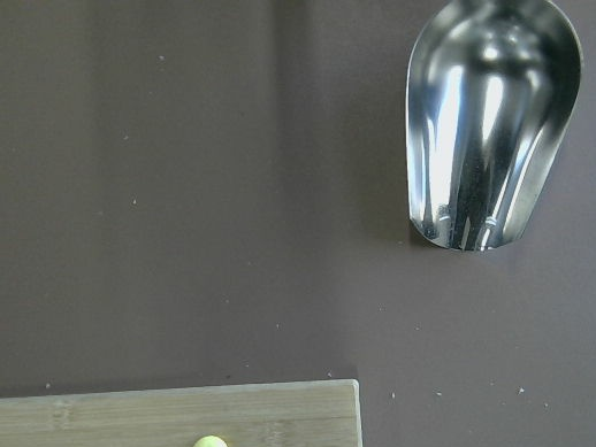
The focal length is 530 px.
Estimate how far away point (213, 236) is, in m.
0.34
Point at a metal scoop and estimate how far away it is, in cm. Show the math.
Pixel: (495, 63)
Opposite edges: (406, 125), (566, 125)
Size in pixels = 566 − 406 = 160 px
Physical size ≈ 9.1 cm
Depth = focal length × physical size / size in pixels = 530 × 9.1 / 160 = 30.1 cm
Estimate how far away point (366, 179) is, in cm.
34.0
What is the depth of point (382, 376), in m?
0.34
